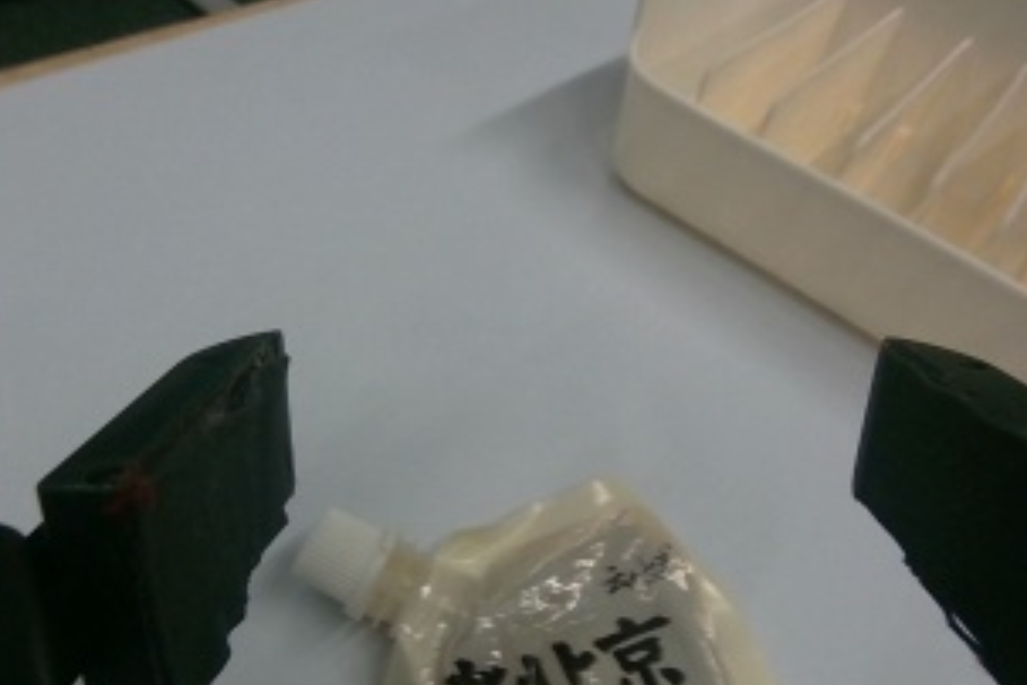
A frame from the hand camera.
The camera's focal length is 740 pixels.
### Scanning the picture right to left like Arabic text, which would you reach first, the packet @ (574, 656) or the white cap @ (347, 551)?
the packet

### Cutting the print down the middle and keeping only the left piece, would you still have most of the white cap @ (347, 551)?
yes

